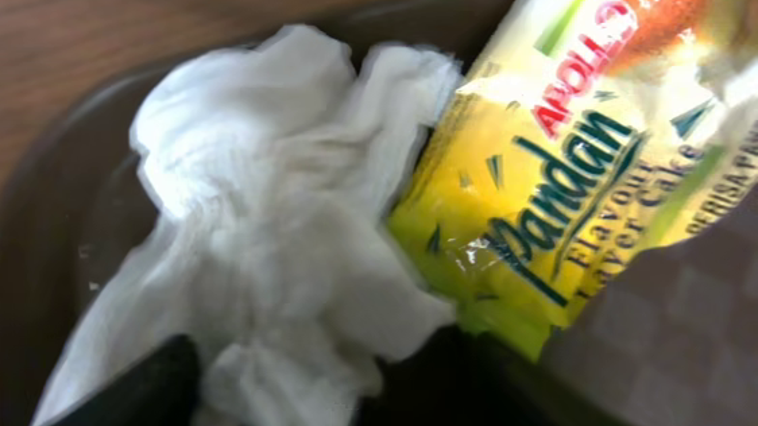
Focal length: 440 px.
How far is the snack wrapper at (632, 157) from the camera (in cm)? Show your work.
Actual size ≈ 6.0 cm
Edges: (479, 57), (722, 217)
Size in the image = √((722 - 479)² + (217 - 57)²) = 291 px
Depth = focal length · actual size / size in the image = 440 · 6.0 / 291 = 9.1 cm
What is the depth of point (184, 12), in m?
0.14
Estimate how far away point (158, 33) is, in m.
0.14
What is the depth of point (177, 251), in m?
0.09
